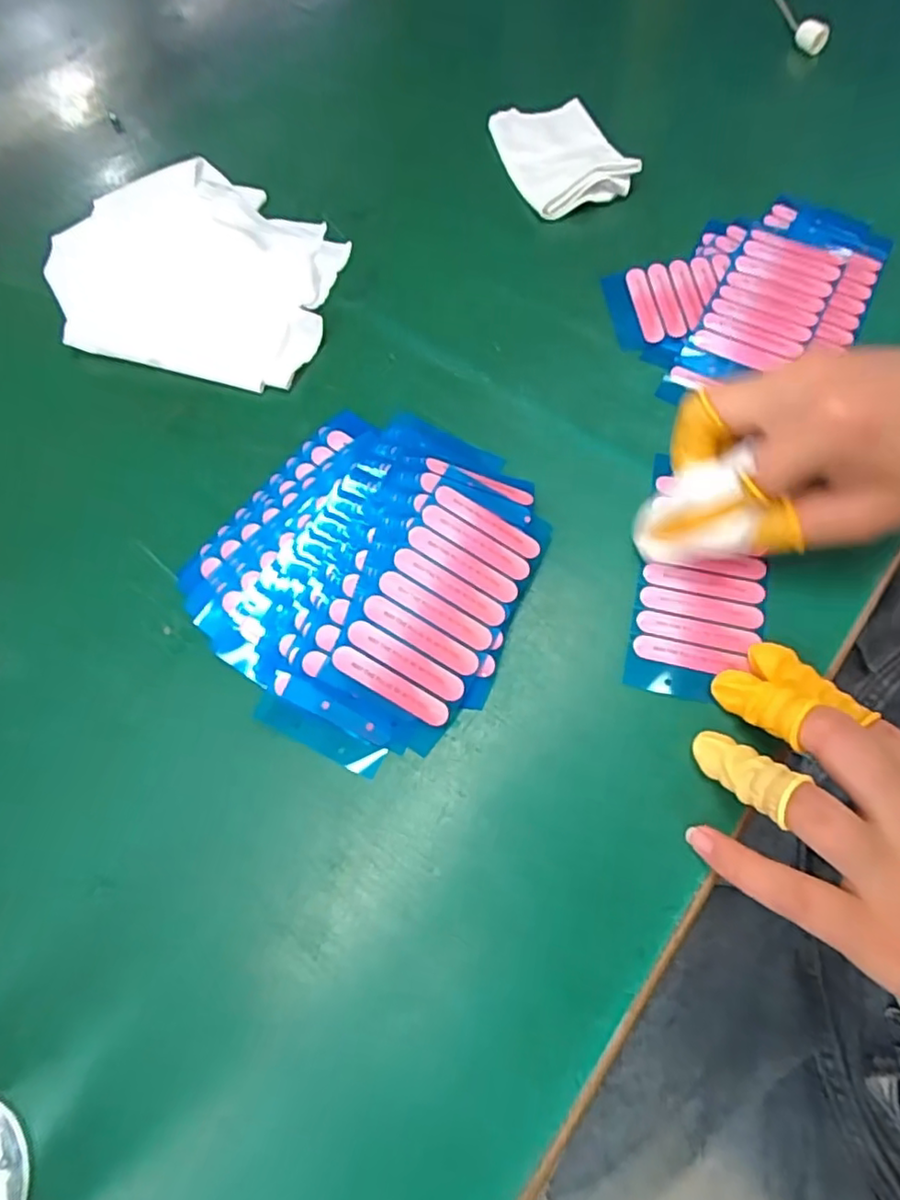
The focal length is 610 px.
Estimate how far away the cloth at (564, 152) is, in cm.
38.4
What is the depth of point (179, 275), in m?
0.347
